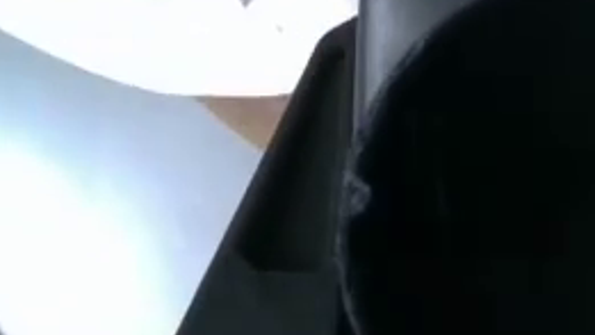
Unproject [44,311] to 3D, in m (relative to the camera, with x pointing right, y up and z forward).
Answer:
(-0.604, -0.342, 1.999)

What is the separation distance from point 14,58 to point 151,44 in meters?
1.777

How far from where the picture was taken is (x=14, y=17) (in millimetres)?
332

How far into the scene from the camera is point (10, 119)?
6.600ft

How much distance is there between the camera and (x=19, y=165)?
6.592ft

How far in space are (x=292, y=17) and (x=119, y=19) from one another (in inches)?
3.19

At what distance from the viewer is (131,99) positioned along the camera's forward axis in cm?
170.7

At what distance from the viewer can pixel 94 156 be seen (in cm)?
181.4

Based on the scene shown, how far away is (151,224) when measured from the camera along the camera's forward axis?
1714mm

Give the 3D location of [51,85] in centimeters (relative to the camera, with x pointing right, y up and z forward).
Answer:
(-57.6, 20.3, 188.6)

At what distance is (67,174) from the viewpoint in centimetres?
188.4

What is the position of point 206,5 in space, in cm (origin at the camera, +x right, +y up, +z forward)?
(-4.4, 8.0, 37.1)

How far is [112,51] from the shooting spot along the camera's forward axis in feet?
1.078

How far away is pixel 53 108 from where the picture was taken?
1.895 meters
